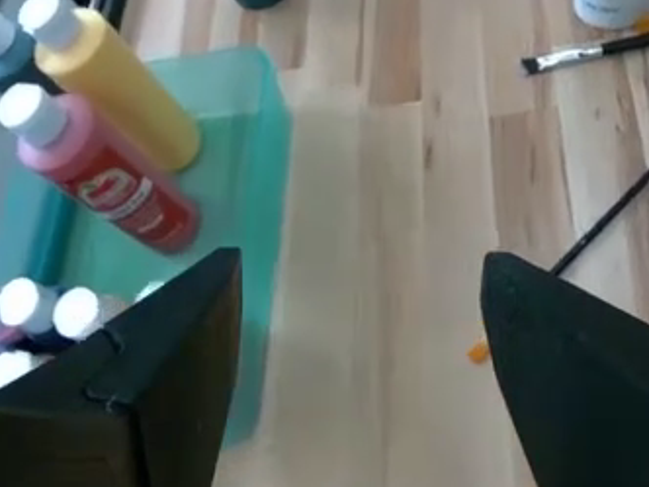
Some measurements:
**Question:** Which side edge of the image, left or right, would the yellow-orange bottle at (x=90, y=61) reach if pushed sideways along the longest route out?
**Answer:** right

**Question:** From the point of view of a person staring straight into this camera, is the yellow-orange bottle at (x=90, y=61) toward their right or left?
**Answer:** right

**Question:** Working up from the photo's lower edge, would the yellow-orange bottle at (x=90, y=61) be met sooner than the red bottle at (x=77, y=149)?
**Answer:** no

